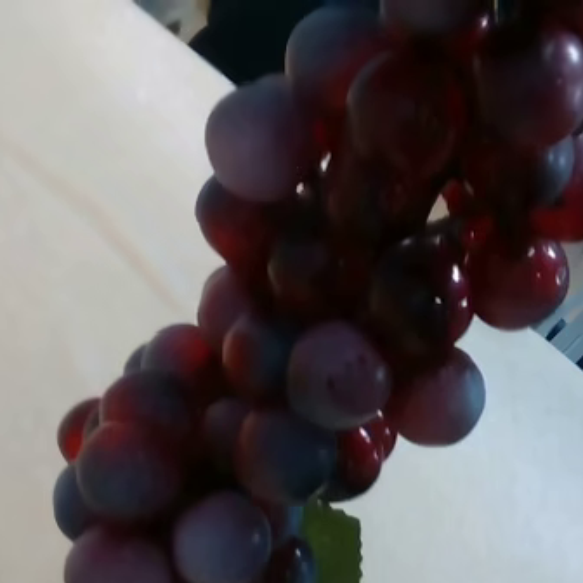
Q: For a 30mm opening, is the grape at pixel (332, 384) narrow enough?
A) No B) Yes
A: B) Yes
